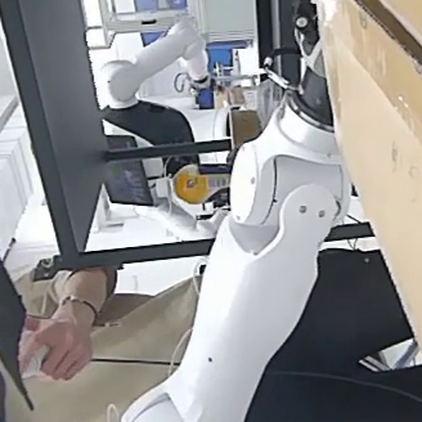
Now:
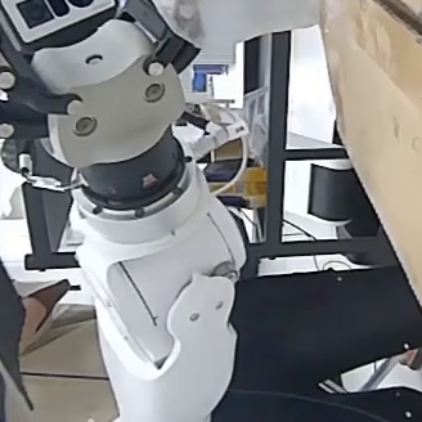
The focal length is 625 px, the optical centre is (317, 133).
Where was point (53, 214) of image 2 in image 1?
[76, 205]
